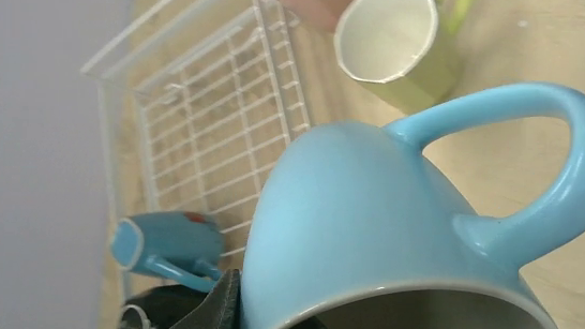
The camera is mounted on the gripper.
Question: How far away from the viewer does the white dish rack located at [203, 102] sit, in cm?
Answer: 59.4cm.

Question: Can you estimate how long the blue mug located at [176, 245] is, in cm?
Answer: 11.7cm.

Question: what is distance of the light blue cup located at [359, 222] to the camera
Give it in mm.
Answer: 103mm.

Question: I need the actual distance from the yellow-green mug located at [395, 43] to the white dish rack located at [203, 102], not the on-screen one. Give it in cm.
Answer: 30.7cm.

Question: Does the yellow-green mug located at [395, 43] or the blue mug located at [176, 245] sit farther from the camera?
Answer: The blue mug.

